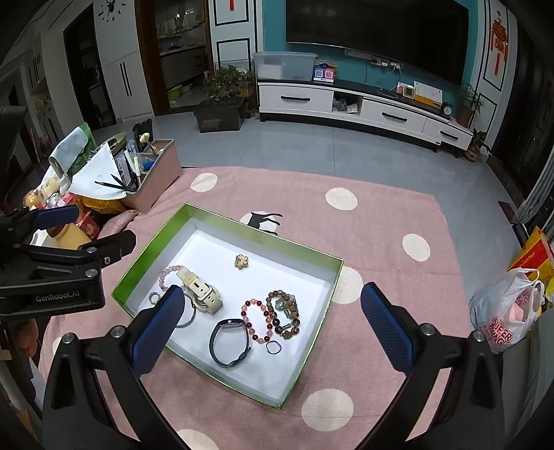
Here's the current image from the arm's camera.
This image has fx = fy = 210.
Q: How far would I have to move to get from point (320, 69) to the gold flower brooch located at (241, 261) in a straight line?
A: 168.6 cm.
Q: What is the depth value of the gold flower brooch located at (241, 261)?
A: 35.1 cm.
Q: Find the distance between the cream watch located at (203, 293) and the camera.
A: 26.4 cm.
